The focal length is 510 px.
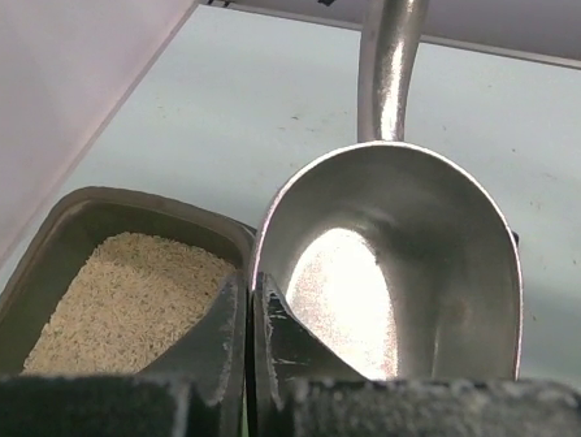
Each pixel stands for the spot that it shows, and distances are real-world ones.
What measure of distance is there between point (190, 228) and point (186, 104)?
10.28 inches

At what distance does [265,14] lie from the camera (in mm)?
746

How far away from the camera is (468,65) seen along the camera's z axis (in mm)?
647

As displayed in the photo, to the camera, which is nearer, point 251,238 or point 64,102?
point 251,238

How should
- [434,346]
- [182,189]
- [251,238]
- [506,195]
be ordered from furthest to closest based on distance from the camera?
[182,189] → [506,195] → [251,238] → [434,346]

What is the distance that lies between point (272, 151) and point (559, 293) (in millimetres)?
334

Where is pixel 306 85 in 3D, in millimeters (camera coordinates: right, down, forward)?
(20, -173, 662)

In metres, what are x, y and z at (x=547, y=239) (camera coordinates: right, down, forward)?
(0.253, 0.021, 0.517)

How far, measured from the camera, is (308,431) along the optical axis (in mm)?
34

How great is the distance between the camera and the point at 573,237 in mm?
516

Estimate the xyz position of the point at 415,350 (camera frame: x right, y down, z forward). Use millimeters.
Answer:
(42, 44, 174)

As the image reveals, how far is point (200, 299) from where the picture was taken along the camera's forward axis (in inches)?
20.31

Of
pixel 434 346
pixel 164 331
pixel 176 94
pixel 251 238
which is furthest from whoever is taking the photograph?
pixel 176 94

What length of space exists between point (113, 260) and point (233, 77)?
30.0cm

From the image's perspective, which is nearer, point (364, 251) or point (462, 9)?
point (364, 251)

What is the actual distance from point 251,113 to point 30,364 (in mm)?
383

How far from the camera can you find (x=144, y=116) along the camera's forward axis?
666 millimetres

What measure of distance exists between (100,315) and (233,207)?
7.24 inches

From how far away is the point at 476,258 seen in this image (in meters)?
0.16

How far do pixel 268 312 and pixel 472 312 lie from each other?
0.277 feet

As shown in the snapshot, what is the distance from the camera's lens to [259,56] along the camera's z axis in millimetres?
700

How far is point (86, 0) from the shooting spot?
59.2 cm

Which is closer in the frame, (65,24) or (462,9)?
(65,24)
